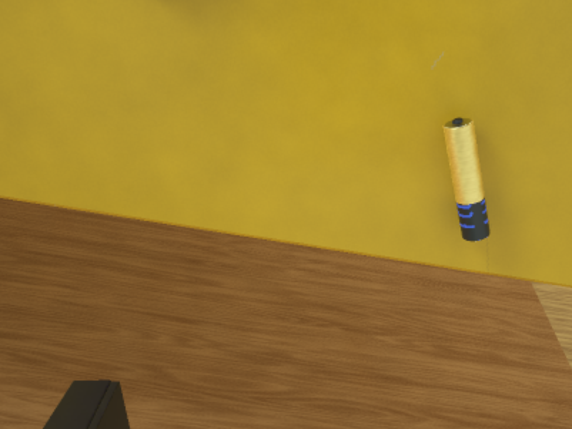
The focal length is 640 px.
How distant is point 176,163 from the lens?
0.782 ft

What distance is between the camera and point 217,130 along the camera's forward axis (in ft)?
0.759

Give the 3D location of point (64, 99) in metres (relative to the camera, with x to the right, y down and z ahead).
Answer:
(-0.076, -0.040, 0.234)

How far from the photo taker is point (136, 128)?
23.5 cm

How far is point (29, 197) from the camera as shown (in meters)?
0.251

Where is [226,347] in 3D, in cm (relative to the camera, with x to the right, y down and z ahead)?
(-5.8, 13.3, 64.9)

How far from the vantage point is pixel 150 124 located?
0.234m

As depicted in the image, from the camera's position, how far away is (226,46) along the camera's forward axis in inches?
8.63

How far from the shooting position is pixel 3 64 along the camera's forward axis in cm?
23.2

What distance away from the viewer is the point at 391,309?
745mm
